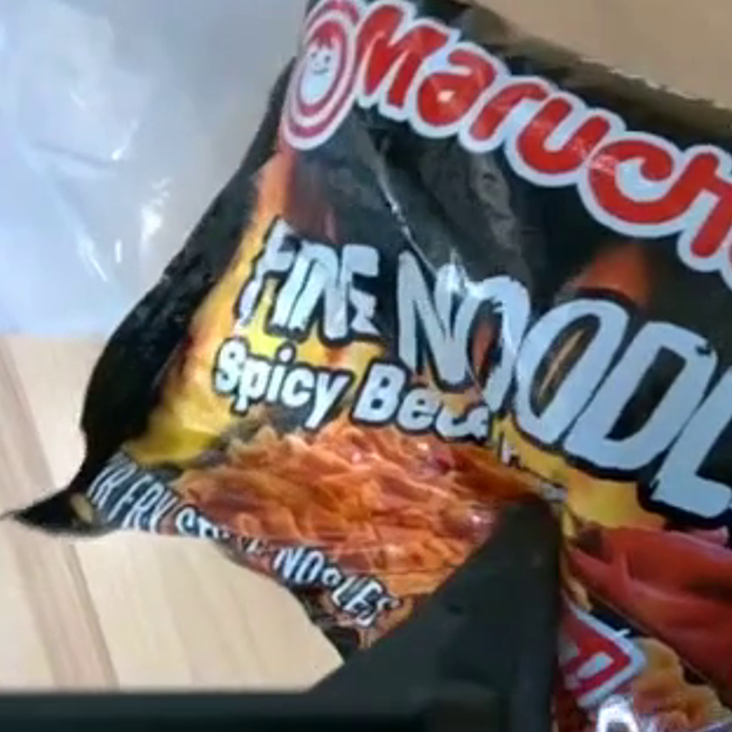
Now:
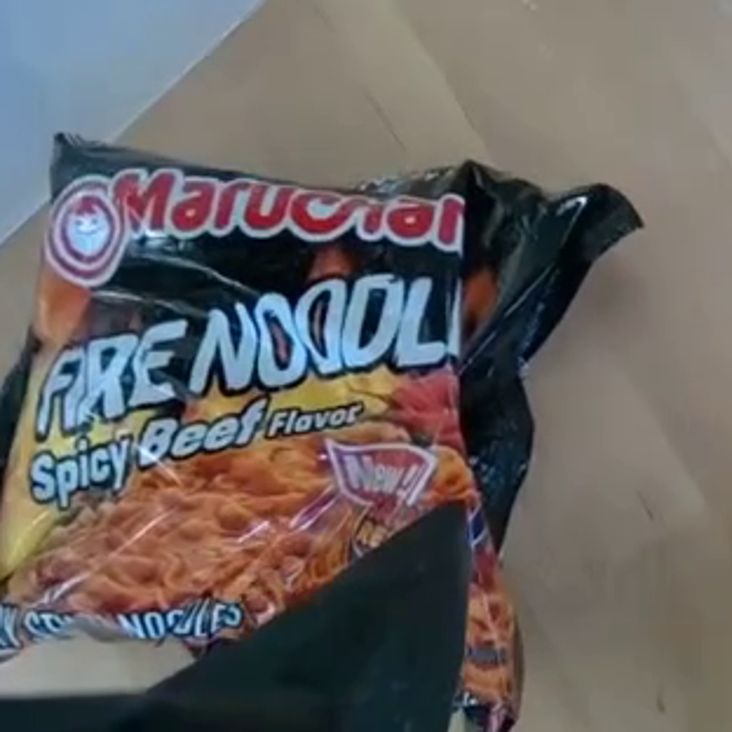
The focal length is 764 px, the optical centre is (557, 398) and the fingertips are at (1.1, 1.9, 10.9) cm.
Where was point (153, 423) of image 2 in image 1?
[377, 367]
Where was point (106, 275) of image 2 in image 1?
[315, 141]
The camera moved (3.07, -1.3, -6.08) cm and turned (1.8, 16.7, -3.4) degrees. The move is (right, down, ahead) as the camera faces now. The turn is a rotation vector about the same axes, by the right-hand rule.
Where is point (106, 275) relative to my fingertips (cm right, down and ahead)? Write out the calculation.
Match in image 1: (315, 141)
Lens distortion: small
With the camera's turn undone = (315, 141) rotated by (-1.8, -16.7, 3.4) degrees = (60, 109)
Parallax in y = 109 - 275 = -166 px
Pixels from centre = 109 - 398 = -289 px
Depth = (focal length * move down - pixels from centre * move ahead) / parallax = (764 * (-1.3) - (-289) * (-6.08)) / (-166) = (-993.2 - 1757.12) / (-166) = -2750.32 / (-166) = 16.6 cm
Right of the camera = (x - centre x) * depth / focal length = (106 - 557) * 16.6 / 764 = -9.8 cm
Down from the camera = (y - centre y) * depth / focal length = (275 - 398) * 16.6 / 764 = -2.7 cm
Offset = (right, down, depth) - fingertips = (-9.8, -2.7, 16.6) - (1.1, 1.9, 10.9) = (-10.9, -4.6, 5.7) cm
If I closed now, would that point be between the fingertips? no
